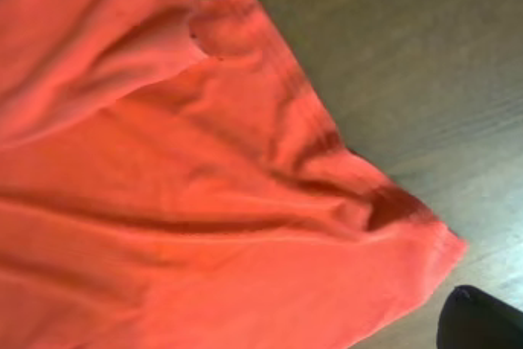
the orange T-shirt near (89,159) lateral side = left
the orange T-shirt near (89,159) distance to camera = 0.394 meters
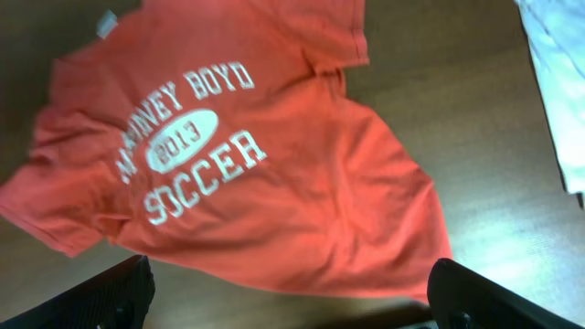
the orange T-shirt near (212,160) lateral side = left
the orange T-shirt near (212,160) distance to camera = 0.450 meters
